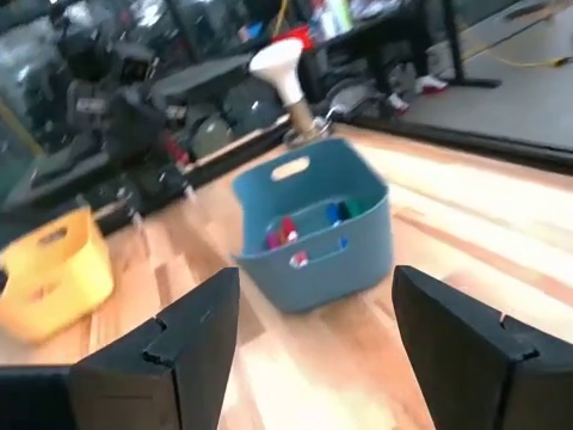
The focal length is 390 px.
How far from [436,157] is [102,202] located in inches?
33.89

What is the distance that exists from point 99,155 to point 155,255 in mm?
668

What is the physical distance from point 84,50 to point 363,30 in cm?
226.4

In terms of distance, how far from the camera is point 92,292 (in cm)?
47.9

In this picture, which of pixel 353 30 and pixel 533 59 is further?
pixel 533 59

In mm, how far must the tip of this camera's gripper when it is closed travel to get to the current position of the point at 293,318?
247

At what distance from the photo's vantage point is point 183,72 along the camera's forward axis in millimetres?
1421

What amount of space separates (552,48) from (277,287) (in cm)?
375.5

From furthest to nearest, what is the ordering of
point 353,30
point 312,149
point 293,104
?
point 353,30, point 293,104, point 312,149

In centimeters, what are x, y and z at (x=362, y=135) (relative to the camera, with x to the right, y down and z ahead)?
(12.9, -13.5, 65.8)

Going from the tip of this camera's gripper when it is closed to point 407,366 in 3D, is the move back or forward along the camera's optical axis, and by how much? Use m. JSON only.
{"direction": "forward", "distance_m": 0.156}

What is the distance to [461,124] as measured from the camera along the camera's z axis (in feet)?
8.460

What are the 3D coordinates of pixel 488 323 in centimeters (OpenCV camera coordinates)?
(3.7, 2.0, 7.1)

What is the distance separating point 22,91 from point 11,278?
107.41 inches

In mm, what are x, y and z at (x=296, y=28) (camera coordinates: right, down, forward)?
(60, -1125, 2321)

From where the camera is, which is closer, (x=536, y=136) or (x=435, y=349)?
(x=435, y=349)

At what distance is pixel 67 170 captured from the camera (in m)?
1.079

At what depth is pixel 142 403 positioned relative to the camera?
0.163 feet

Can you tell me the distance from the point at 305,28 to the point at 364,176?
2.185 metres

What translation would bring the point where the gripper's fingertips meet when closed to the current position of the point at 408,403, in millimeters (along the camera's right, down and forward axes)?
(67, 100, 134)

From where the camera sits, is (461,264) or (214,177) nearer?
(461,264)

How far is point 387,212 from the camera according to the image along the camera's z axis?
31.0 centimetres

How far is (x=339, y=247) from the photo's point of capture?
0.307m

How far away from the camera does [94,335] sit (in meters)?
0.441

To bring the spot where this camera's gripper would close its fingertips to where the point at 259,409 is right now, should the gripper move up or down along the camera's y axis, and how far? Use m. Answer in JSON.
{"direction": "down", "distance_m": 0.122}

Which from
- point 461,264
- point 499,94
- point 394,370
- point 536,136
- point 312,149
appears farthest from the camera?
point 499,94

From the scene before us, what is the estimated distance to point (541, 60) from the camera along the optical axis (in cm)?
296.0
